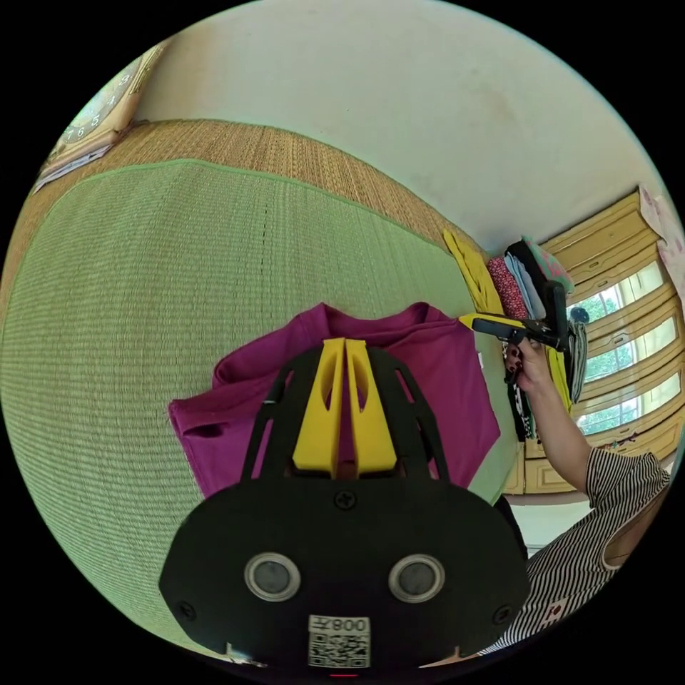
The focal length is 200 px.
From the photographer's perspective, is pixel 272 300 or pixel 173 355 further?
pixel 272 300

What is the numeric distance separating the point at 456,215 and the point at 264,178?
0.877 meters

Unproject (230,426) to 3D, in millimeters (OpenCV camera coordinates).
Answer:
(-105, 70, 157)

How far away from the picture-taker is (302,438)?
6.9 centimetres

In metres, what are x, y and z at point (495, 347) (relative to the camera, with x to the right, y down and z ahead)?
(0.532, -0.005, 0.605)

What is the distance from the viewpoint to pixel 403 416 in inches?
3.03

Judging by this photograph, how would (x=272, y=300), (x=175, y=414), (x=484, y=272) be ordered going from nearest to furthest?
(x=175, y=414) → (x=272, y=300) → (x=484, y=272)

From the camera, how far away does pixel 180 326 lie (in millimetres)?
157

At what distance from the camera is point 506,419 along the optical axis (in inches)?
20.79

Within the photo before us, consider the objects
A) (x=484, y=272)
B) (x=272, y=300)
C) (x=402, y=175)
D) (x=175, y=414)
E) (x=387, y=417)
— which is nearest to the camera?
(x=387, y=417)

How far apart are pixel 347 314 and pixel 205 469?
243 millimetres

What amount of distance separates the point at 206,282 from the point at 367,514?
9.37 inches

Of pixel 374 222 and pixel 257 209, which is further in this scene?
pixel 374 222

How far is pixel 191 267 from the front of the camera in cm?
17.1

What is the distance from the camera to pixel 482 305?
1.878 feet

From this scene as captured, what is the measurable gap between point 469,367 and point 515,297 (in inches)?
28.44

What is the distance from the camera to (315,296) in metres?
0.251

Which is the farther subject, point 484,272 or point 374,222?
point 484,272

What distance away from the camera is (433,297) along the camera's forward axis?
0.423 metres

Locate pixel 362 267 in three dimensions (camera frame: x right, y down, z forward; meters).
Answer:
(0.026, -0.135, 0.315)

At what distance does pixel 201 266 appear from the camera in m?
0.178

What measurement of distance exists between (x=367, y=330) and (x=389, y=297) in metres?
0.099

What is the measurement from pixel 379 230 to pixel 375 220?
27 millimetres
